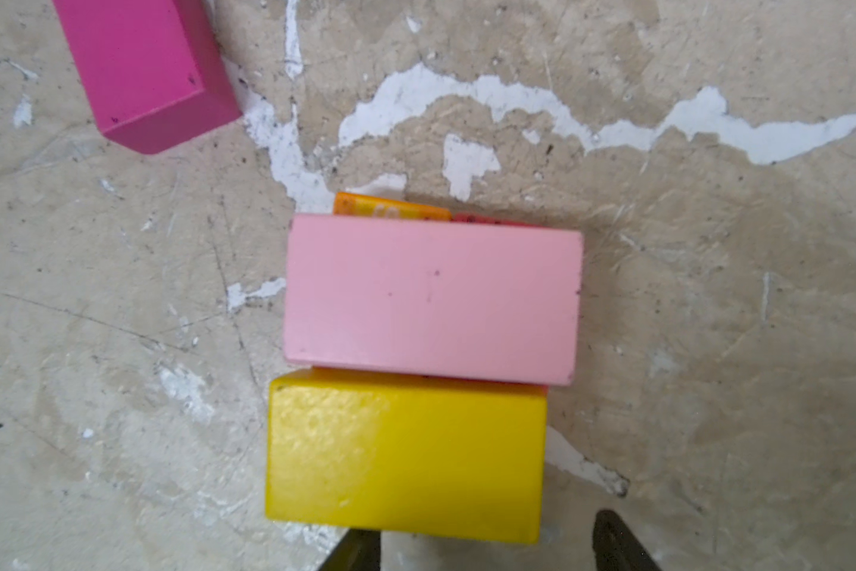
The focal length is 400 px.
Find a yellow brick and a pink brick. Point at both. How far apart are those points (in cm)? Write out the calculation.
Yellow brick: pixel (392, 452), depth: about 8.3 cm
Pink brick: pixel (408, 296), depth: about 8.1 cm
Offset in the image plane: about 3.0 cm
Depth offset = 8.3 - 8.1 = 0.2 cm
Straight-line distance = sqrt(offset in the image plane^2 + depth offset^2) = sqrt(3.0^2 + 0.2^2) = 3.0 cm
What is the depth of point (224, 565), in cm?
11.4
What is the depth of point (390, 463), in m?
0.08
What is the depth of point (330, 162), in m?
0.11
